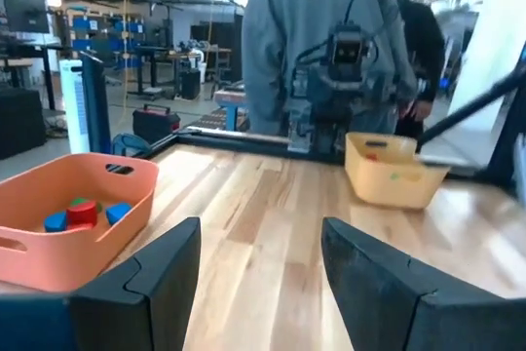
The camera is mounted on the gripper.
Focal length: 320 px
Lining my fingers up with the orange bin located at <40, 259> takes a sideways move of 0.19 m left.
With respect to the fingers, the red block located at <81, 213> is located on the left.
The forward distance from the fingertips along the gripper's pointing direction to the red block located at <81, 213> is 0.26 m.
Seen from the wrist camera, the orange bin located at <40, 259> sits off the gripper axis vertically, at 0.11 m down.
